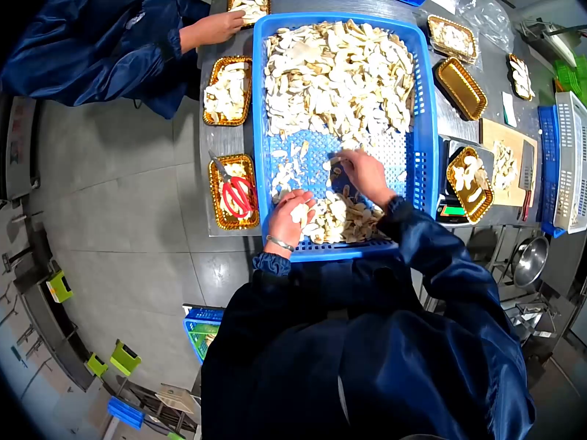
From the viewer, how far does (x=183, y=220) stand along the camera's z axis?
1.364 m

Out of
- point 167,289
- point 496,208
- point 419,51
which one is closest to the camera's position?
point 419,51

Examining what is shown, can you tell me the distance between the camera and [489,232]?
1.270 meters

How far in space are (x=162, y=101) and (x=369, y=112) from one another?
588mm

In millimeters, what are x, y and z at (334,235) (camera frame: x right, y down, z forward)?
(100, 38, 551)

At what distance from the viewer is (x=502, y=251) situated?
4.171 feet

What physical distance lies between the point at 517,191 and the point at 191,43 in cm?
109.1

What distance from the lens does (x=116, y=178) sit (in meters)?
1.294

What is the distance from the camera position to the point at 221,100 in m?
0.487

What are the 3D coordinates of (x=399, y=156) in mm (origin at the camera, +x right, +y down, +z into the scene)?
(275, -168, 528)

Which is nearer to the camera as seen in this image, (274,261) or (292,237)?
(274,261)

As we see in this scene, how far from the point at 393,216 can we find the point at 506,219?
0.652 m

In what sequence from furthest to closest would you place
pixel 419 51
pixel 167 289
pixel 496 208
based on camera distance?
pixel 167 289 → pixel 496 208 → pixel 419 51

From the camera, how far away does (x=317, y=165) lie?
1.778 feet

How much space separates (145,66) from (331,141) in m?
0.465

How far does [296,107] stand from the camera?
1.522ft

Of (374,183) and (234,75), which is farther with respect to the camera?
(234,75)

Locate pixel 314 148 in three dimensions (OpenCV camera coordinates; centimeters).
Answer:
(5.0, -17.5, 53.5)

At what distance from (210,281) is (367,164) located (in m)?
1.341

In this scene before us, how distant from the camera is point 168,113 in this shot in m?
0.560

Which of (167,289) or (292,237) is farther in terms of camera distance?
(167,289)

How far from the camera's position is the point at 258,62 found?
39.5 centimetres

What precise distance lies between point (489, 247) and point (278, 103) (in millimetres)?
1849
